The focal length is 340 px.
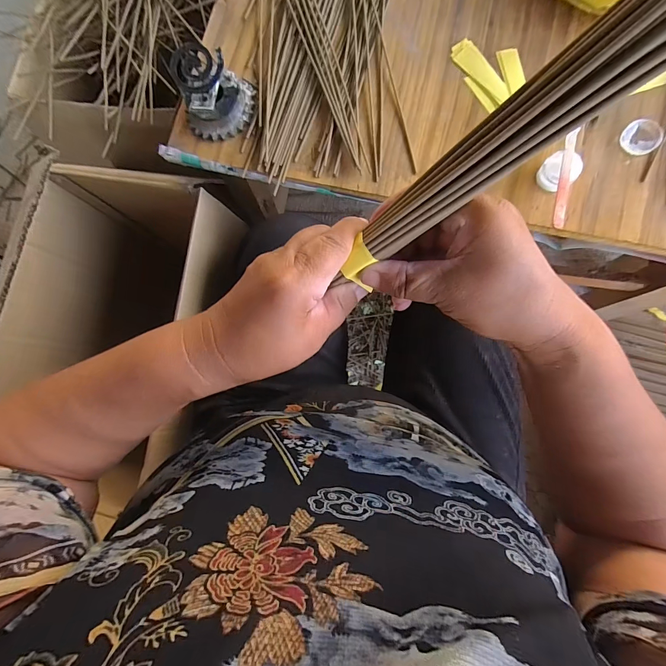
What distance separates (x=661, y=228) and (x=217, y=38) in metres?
0.581

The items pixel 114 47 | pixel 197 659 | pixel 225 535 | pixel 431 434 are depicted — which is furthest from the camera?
pixel 114 47

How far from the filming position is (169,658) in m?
0.114

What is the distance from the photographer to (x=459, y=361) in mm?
381

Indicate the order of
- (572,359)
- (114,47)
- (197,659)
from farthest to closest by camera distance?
(114,47), (572,359), (197,659)

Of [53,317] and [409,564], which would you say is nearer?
[409,564]

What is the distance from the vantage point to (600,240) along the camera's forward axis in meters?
0.376

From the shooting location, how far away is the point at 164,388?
0.198m

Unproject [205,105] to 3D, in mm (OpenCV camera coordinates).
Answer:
(-155, -275, 409)

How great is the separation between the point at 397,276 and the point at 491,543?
0.153 m

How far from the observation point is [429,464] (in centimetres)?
22.0

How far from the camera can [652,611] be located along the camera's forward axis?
173 mm

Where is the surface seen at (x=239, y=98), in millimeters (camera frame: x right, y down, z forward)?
(-117, -291, 418)

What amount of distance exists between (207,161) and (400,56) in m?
0.273

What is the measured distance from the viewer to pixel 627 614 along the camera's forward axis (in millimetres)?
176

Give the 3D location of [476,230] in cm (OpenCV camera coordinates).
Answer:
(7.2, -5.1, 17.0)

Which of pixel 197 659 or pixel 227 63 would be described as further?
pixel 227 63

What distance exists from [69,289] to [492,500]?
67.5 centimetres

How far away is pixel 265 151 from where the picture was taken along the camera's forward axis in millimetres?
415

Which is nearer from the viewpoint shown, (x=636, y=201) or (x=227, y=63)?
(x=636, y=201)

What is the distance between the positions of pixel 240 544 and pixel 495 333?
0.167 meters

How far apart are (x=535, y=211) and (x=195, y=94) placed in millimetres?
425

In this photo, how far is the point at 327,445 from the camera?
0.727 ft
